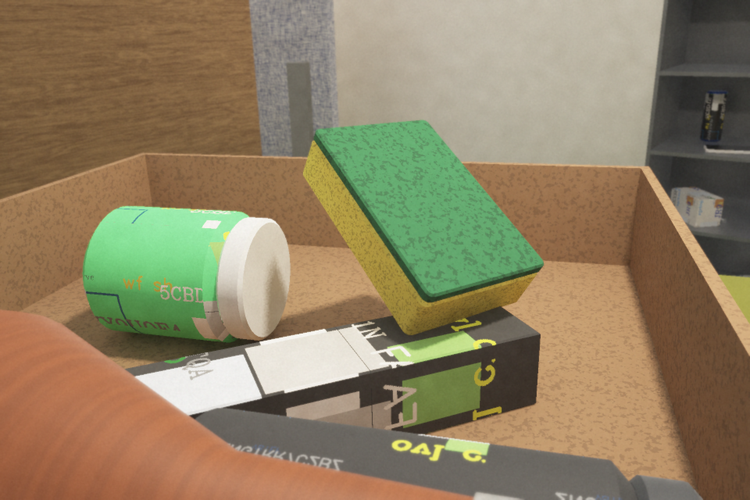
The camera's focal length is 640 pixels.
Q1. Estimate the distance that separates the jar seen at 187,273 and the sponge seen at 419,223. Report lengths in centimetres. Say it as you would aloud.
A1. twelve centimetres

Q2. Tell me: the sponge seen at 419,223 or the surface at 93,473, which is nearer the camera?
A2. the surface at 93,473

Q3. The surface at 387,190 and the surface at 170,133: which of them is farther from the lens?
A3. the surface at 170,133

